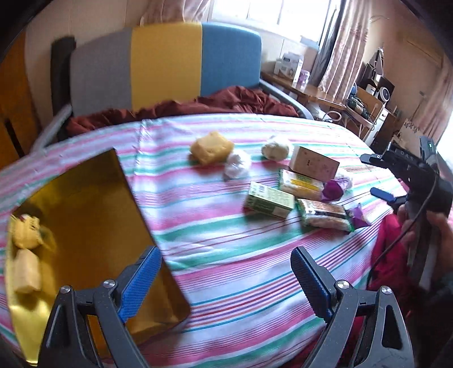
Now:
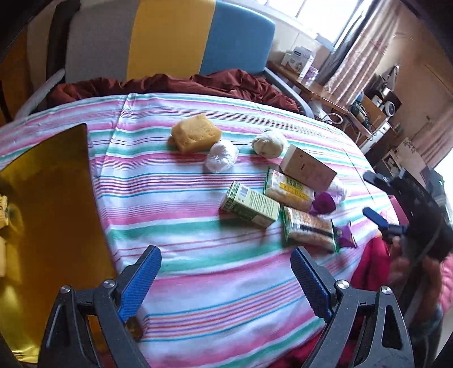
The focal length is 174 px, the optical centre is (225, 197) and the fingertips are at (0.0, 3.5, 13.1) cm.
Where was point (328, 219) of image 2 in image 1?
[340, 204]
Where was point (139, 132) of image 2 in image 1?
[161, 152]
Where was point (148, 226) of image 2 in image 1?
[184, 228]
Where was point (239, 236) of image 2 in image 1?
[263, 227]
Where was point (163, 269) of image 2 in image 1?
[201, 262]
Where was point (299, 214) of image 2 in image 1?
[313, 203]
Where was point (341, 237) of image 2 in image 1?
[353, 218]
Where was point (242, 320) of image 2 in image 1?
[277, 299]
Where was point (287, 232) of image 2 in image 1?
[304, 219]
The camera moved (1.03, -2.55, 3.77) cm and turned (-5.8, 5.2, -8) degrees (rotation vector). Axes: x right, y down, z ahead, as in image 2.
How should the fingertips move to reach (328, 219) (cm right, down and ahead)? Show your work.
Same point in image 1: (340, 204)
Lens distortion: too large to triangulate
Depth by eye ≈ 29.3 cm
Right of the camera ≈ 20.1 cm
Down from the camera ≈ 4.2 cm
Offset = (right, down, depth) − fingertips = (20.1, 4.2, 29.3) − (0.0, 3.5, 13.1) = (20.1, 0.7, 16.2) cm
Would closing now pinch that exact spot? no
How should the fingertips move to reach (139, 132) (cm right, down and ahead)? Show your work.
Same point in image 1: (161, 152)
Lens distortion: too large to triangulate
Depth by eye ≈ 26.7 cm
Right of the camera ≈ -15.3 cm
Down from the camera ≈ -11.7 cm
Offset = (right, down, depth) − fingertips = (-15.3, -11.7, 26.7) − (0.0, 3.5, 13.1) = (-15.3, -15.2, 13.6) cm
Would closing now pinch that exact spot? no
